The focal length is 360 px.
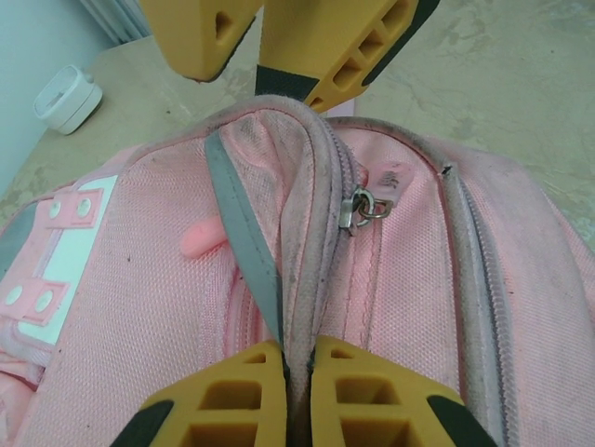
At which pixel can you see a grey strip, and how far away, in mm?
[244, 237], 111 mm

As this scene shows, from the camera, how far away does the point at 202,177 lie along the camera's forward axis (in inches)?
5.77

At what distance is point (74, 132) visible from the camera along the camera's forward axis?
1.697 ft

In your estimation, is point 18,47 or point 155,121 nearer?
point 155,121

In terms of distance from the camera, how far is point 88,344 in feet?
0.468

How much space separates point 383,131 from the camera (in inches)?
5.52

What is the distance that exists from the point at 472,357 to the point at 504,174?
0.074m

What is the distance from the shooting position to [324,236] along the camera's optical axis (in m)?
0.093

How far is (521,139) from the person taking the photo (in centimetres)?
25.8

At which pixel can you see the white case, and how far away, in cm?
[68,98], 49.3 cm

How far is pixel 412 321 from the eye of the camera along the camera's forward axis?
3.96 inches

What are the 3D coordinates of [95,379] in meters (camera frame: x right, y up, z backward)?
(-0.075, -0.059, -0.135)

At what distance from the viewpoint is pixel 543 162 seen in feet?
0.796

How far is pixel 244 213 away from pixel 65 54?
727mm

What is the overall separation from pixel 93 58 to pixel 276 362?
2.659 ft

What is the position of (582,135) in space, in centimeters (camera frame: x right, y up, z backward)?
(19.6, 5.8, -24.3)

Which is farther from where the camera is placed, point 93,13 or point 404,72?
point 93,13

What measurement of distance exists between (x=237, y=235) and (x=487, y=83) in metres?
0.281

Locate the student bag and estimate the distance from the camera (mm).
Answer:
(140, 308), 139 mm

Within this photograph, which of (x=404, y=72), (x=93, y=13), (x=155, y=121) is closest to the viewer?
(x=404, y=72)
